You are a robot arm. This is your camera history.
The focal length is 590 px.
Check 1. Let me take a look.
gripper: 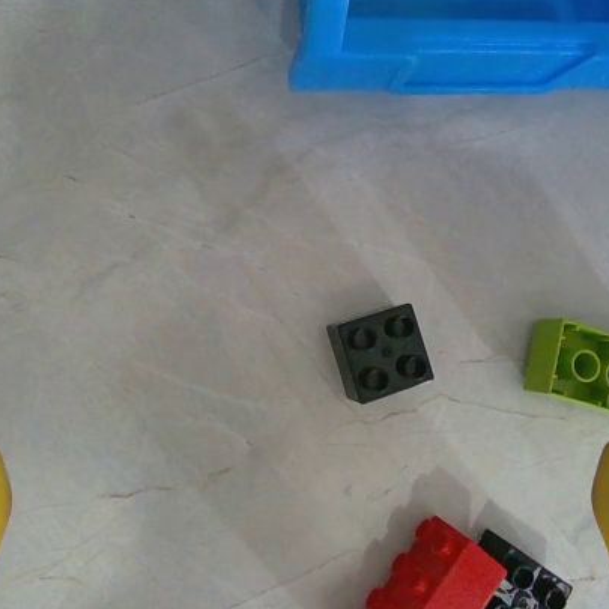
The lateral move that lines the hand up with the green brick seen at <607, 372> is 5 inches right.
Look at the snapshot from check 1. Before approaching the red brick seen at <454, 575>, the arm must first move 2 inches right and 5 inches down.
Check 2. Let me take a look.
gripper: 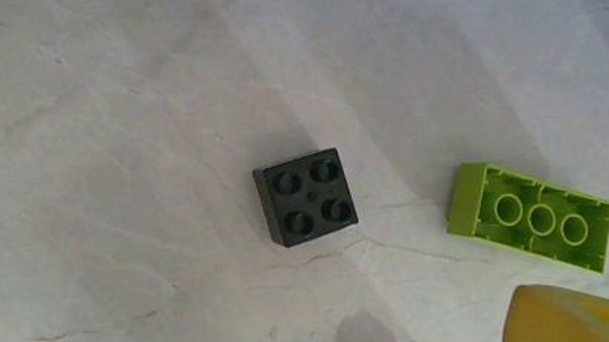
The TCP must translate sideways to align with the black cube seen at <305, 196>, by 1 inch right.
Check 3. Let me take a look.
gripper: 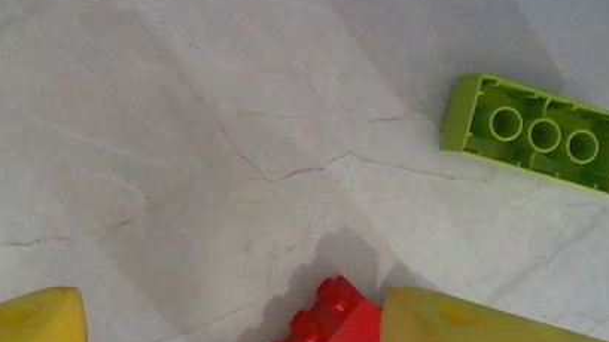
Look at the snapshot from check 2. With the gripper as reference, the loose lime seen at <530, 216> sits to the right.
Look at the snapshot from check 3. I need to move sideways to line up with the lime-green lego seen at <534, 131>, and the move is 5 inches right.
